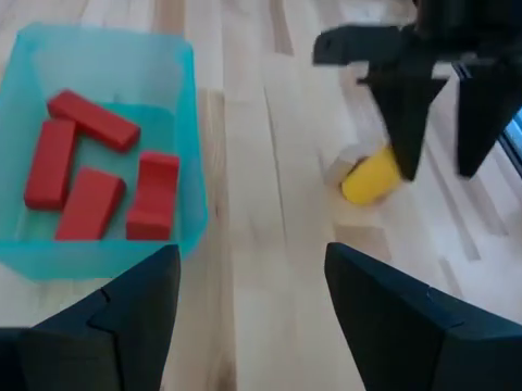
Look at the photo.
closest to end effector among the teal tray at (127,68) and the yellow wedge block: The yellow wedge block
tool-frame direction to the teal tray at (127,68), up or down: Up
